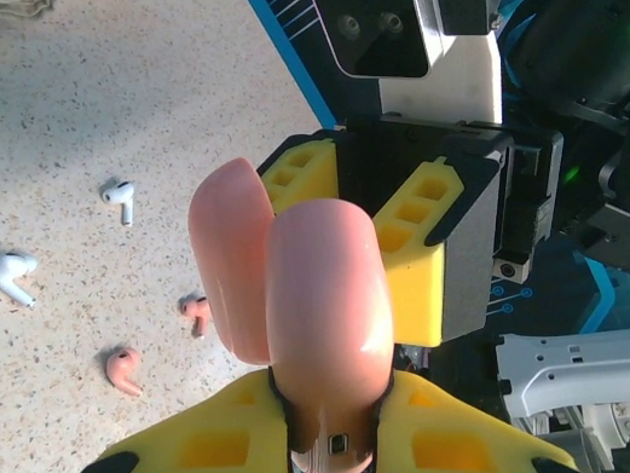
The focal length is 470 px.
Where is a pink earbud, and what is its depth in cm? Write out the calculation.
Pixel: (123, 361)
Edges: (122, 350), (125, 392)
Span in pixels = √((125 − 122)² + (392 − 350)²) = 42 px
Real span ≈ 2.6 cm
Distance from the camera = focal length × real span ÷ span in pixels = 470 × 2.6 ÷ 42 = 29.1 cm
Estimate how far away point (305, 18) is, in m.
0.668
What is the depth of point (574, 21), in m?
0.195
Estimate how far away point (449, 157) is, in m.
0.153
